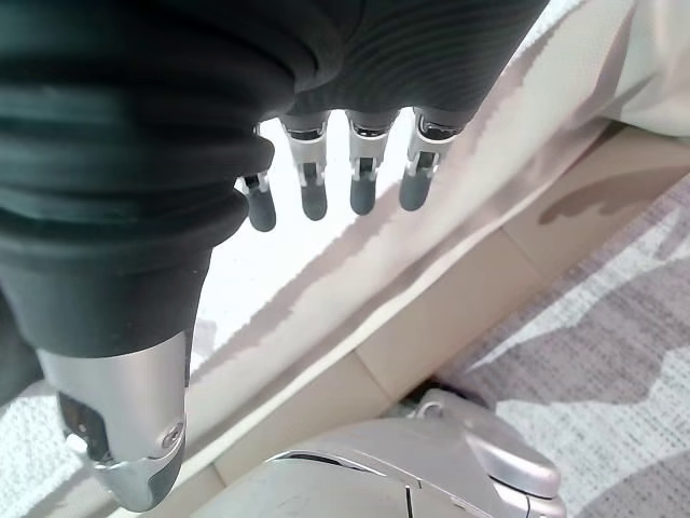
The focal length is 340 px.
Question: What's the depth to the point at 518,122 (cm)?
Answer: 28.0cm

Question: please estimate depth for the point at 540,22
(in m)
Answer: 0.241m

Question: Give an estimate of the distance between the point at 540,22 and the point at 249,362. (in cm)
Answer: 34.8cm

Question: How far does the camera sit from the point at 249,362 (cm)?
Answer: 30.7cm

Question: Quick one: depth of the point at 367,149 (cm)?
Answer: 13.2cm

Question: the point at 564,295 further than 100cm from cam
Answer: Nope

